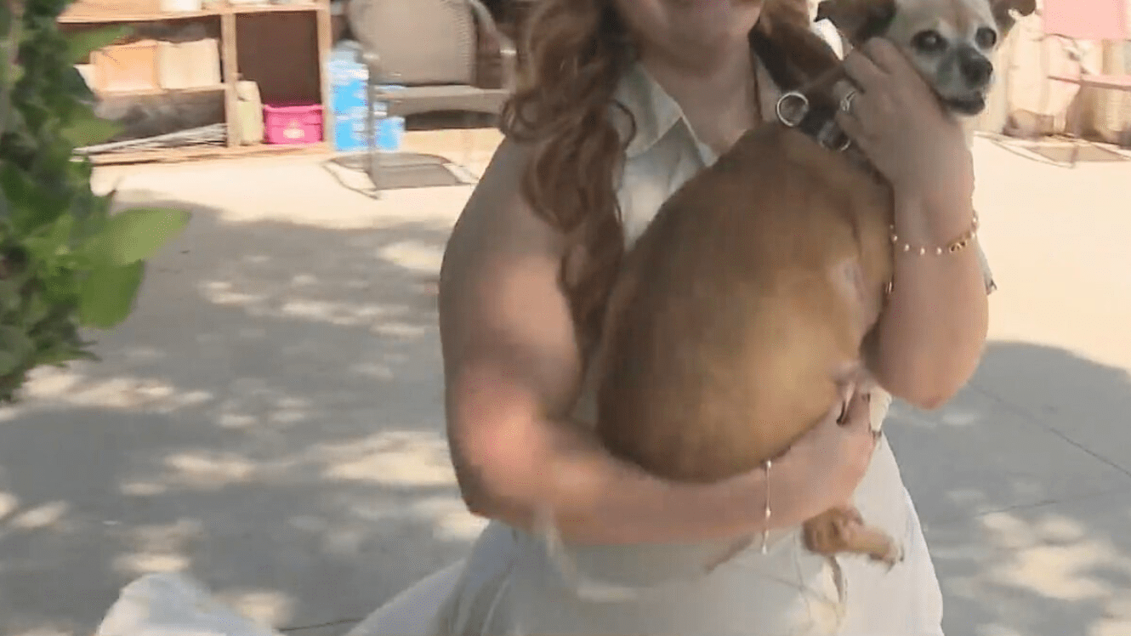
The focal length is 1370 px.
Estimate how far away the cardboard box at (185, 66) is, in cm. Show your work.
Edge pixels: (157, 63), (220, 63)
Real size: about 34.6 cm
Apparent size = 220 - 157 = 63 px
Distance = focal length * real size / apparent size = 1370 * 34.6 / 63 = 752.4 cm
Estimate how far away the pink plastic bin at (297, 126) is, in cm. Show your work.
Edge pixels: (263, 123), (324, 123)
Real size: about 35.1 cm
Apparent size = 324 - 263 = 61 px
Distance = focal length * real size / apparent size = 1370 * 35.1 / 61 = 788.3 cm
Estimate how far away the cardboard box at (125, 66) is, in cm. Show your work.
Edge pixels: (91, 63), (157, 63)
Real size: about 35.3 cm
Apparent size = 157 - 91 = 66 px
Distance = focal length * real size / apparent size = 1370 * 35.3 / 66 = 732.7 cm
